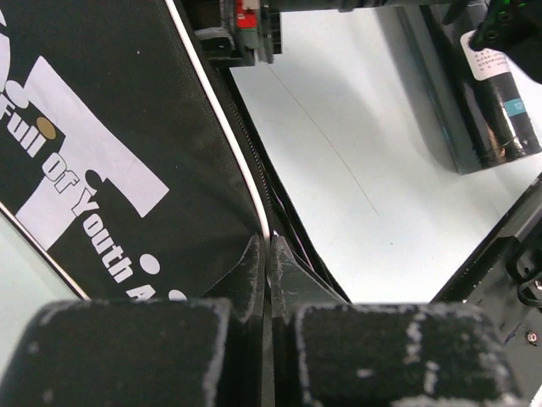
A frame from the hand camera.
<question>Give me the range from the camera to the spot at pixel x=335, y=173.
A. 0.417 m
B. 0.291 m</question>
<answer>B</answer>
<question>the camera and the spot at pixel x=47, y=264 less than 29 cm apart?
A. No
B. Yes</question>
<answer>B</answer>
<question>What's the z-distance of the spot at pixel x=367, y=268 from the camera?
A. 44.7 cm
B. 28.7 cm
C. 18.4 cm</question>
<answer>B</answer>
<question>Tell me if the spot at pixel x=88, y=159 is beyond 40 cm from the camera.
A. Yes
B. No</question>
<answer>B</answer>
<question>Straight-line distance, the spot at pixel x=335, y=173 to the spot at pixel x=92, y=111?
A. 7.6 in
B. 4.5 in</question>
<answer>A</answer>
